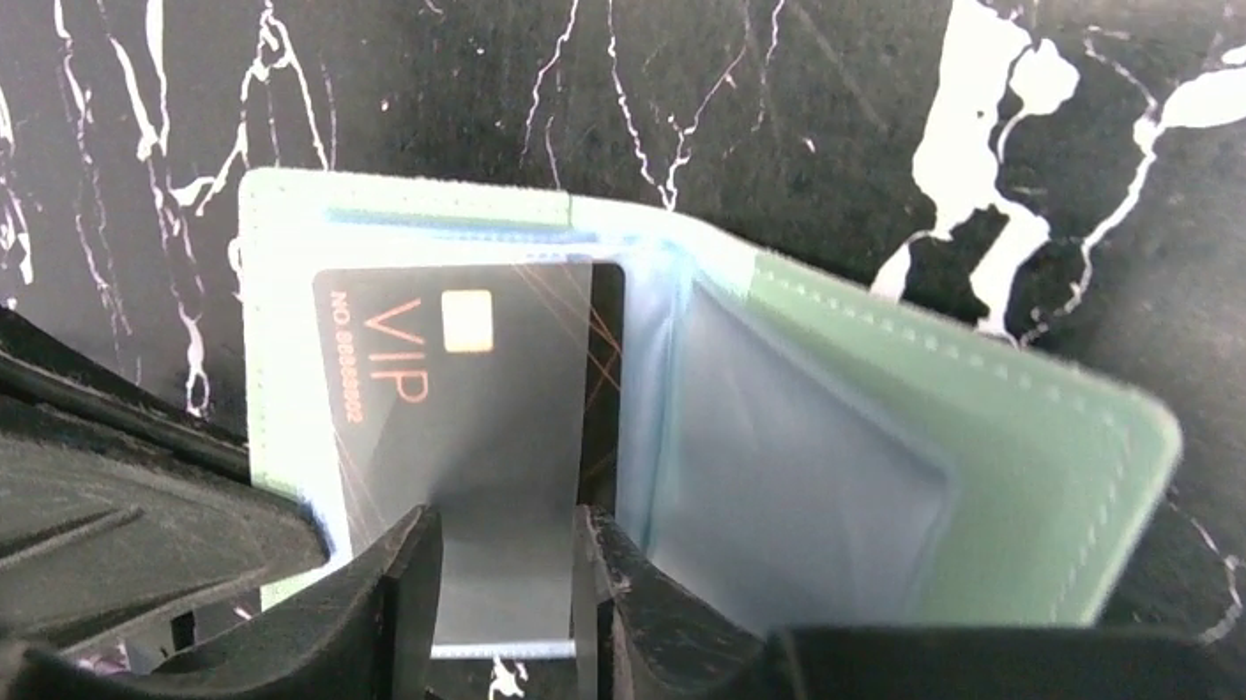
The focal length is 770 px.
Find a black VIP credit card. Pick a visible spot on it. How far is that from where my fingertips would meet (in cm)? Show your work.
Where the fingertips would meet: pixel (501, 523), depth ≈ 14.9 cm
Black VIP credit card: pixel (471, 349), depth ≈ 13.6 cm
Ahead = object depth - fingertip depth = 13.6 - 14.9 = -1.3 cm
Right of the fingertips ≈ -0.5 cm
Down from the fingertips ≈ -3.2 cm
Straight-line distance = sqrt(ahead^2 + right^2 + down^2) = sqrt((-1.3)^2 + (-0.5)^2 + (-3.2)^2) = 3.5 cm
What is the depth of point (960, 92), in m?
0.106
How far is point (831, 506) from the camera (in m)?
0.130
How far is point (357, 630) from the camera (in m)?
0.086
